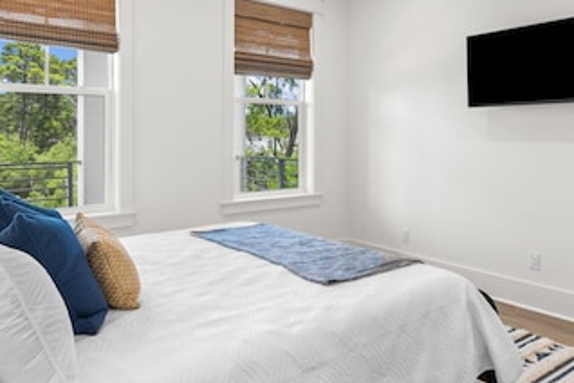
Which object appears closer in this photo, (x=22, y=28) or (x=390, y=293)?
(x=390, y=293)

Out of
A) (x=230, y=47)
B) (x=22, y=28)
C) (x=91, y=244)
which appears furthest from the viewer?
(x=230, y=47)

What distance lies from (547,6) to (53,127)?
11.3 ft

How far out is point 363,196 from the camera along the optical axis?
15.9 ft

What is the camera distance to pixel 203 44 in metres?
3.97

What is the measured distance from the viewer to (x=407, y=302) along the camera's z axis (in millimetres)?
1928

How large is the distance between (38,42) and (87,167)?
894 mm

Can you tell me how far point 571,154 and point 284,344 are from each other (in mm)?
2525

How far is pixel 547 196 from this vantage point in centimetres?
334

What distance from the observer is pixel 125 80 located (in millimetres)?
3647

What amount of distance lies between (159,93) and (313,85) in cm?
152

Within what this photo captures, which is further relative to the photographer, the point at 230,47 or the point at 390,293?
the point at 230,47

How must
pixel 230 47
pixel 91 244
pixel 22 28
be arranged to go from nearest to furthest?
pixel 91 244
pixel 22 28
pixel 230 47

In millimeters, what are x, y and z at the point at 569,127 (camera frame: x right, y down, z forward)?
(1849, -420, 3167)

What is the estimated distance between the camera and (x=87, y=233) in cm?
193

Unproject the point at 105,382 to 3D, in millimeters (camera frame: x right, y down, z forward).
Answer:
(-439, 462, 1385)

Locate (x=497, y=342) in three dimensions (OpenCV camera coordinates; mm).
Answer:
(878, 614, 2130)

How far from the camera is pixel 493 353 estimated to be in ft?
6.91

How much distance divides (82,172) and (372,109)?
2473 millimetres

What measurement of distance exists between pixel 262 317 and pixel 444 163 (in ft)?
8.88

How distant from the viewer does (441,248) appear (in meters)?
4.13

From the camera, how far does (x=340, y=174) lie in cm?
497

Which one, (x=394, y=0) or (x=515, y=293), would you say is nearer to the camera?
(x=515, y=293)
